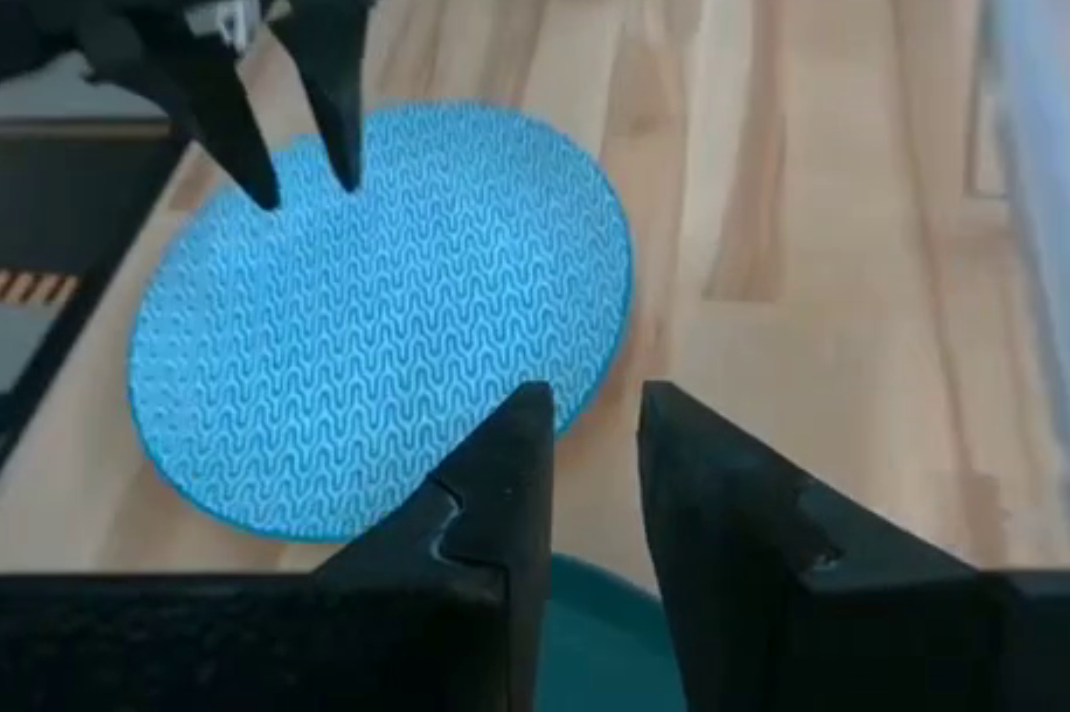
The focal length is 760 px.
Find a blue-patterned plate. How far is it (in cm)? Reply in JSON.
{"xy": [351, 316], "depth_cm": 32.1}
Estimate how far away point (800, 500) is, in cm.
7.0
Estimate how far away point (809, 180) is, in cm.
32.7
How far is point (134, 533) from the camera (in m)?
0.288
